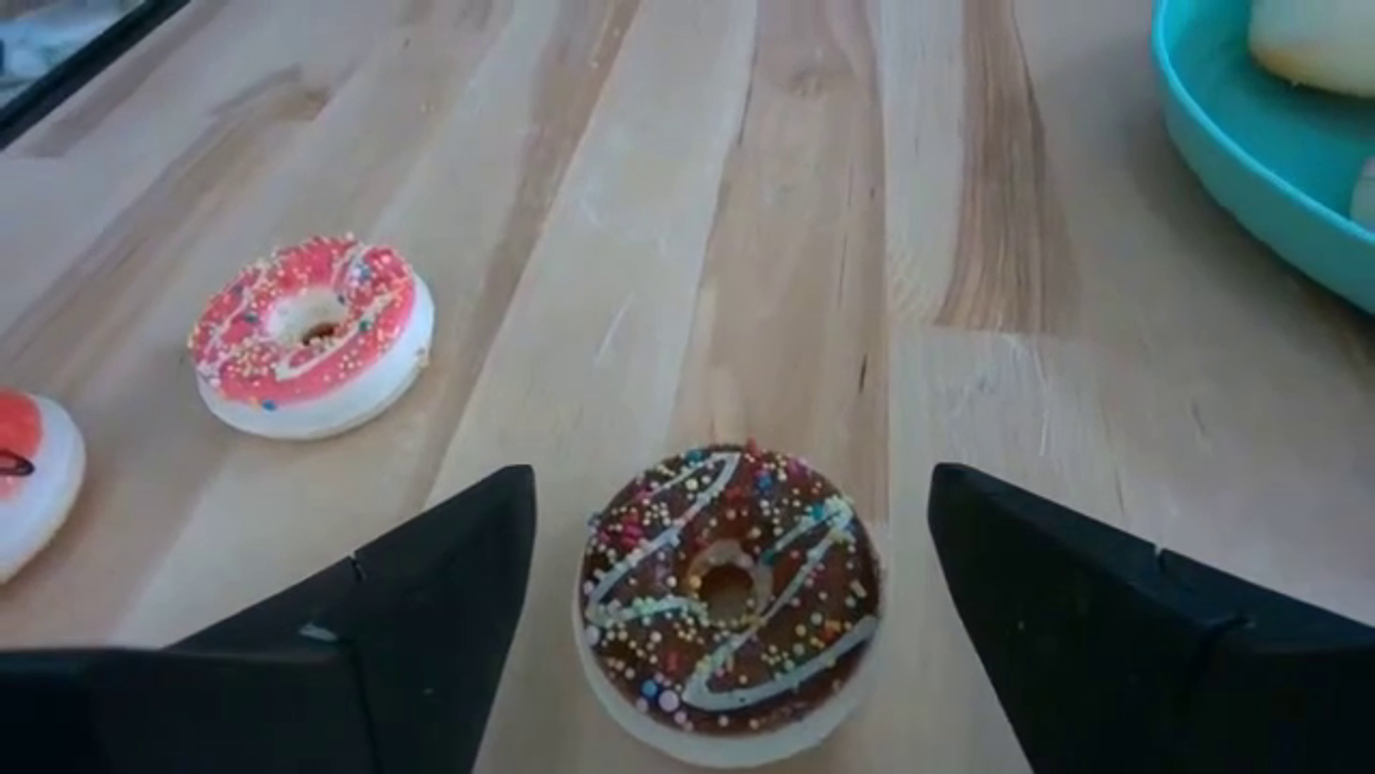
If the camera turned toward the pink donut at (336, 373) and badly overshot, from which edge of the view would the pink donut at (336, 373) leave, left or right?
Right.
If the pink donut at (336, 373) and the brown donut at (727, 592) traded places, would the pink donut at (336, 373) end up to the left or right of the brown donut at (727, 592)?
Right.
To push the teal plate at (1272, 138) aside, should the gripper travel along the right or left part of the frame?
Right.
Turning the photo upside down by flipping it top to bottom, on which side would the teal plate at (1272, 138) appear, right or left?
Right.
